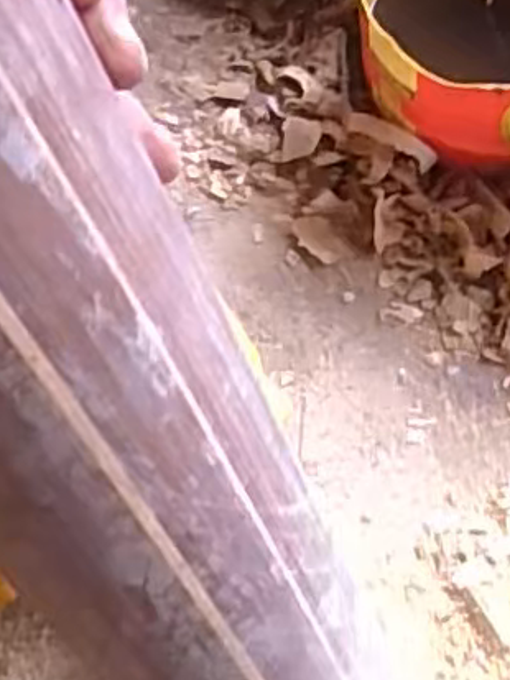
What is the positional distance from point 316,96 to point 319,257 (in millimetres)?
90

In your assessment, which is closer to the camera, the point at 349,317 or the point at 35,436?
the point at 35,436

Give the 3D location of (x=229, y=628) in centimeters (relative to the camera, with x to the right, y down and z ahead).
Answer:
(-0.5, 6.8, 24.3)

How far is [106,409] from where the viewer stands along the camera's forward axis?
19.3 cm

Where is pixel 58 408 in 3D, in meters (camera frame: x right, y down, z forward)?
(-0.036, 0.012, 0.187)

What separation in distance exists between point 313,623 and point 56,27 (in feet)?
0.56

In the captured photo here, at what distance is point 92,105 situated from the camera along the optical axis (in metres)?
0.18

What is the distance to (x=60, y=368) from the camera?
18.3 centimetres

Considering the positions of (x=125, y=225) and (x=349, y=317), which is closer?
(x=125, y=225)

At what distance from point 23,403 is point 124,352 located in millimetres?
20

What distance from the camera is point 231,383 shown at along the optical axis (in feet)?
0.73

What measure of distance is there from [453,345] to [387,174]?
3.67 inches

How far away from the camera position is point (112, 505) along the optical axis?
20.7cm

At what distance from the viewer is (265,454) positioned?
0.784 feet

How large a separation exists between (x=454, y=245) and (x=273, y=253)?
94 millimetres

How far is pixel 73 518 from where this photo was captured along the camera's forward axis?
0.21 meters

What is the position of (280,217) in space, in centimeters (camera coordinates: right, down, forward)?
(1.3, -6.5, 49.7)

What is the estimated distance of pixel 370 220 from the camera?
0.49 meters

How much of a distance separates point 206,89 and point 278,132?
0.174 ft

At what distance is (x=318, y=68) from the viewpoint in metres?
0.52
